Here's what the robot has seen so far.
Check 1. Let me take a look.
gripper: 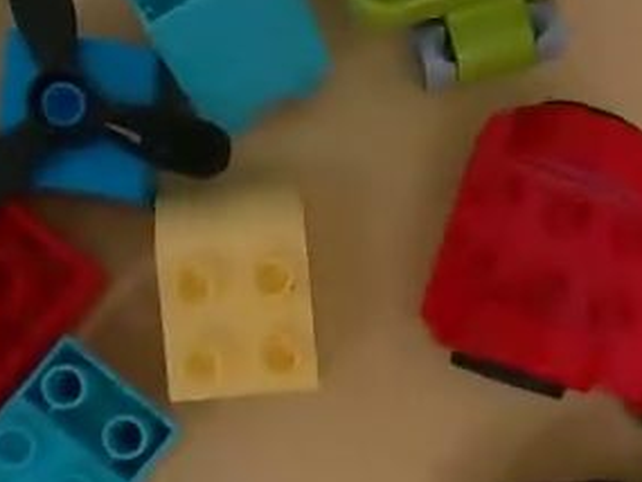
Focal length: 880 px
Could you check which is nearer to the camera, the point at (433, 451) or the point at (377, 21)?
The point at (377, 21)

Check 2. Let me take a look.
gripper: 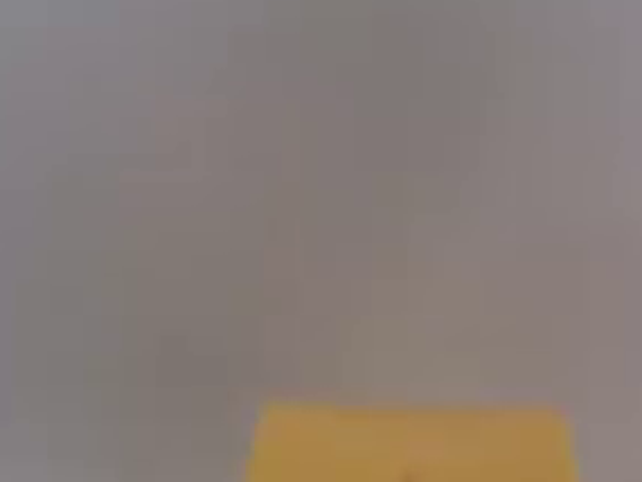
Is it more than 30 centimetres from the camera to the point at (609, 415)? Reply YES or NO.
NO

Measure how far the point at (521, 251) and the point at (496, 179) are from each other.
1.1 centimetres

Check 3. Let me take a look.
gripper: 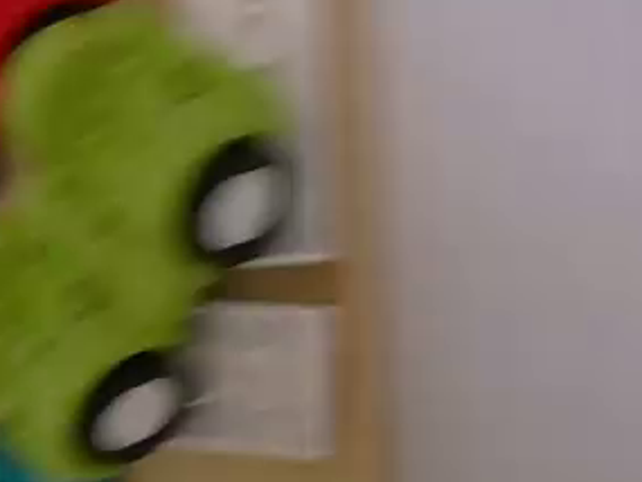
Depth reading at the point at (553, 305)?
18.0 centimetres

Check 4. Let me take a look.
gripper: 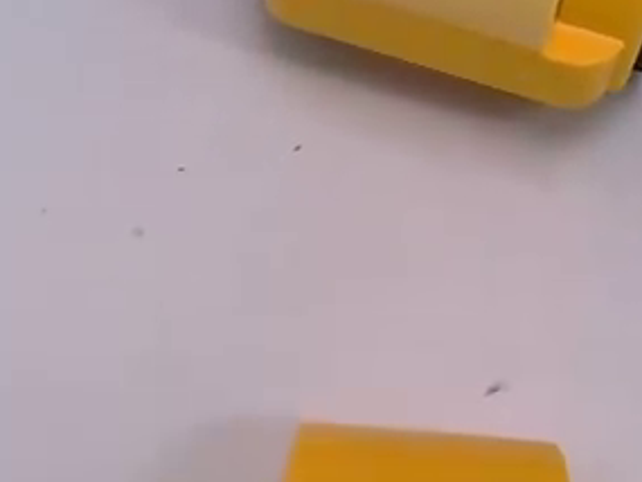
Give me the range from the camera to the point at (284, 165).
13.3 centimetres

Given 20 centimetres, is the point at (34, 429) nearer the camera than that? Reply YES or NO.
YES

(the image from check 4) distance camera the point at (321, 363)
11.9 centimetres

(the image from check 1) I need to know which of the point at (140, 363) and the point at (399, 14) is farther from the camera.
The point at (140, 363)

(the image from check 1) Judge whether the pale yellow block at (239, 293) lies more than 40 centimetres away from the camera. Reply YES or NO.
NO

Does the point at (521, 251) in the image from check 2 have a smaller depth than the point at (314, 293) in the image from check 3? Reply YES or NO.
YES

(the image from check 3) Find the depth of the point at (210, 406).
19.4 centimetres

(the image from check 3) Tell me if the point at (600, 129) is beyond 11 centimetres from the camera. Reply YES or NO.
YES

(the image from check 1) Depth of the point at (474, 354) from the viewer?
19.1 centimetres

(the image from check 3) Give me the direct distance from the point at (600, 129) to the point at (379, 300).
5.8 centimetres

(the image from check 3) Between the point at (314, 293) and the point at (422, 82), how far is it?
5.1 centimetres

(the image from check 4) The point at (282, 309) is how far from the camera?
12.3 centimetres

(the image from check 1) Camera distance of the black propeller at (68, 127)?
18.7 centimetres

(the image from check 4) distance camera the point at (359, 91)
13.9 centimetres

